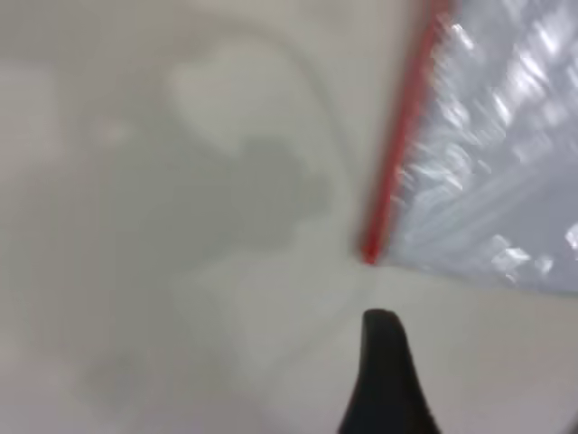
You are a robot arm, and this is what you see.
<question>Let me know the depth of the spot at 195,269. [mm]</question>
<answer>300mm</answer>
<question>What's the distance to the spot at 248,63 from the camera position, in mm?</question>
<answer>276mm</answer>
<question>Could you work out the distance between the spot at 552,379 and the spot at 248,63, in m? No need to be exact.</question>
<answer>0.30m</answer>
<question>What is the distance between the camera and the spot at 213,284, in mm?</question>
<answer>306mm</answer>
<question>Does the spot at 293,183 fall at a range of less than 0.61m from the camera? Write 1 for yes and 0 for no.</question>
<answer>1</answer>
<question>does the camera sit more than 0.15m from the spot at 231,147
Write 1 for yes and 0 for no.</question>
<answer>1</answer>
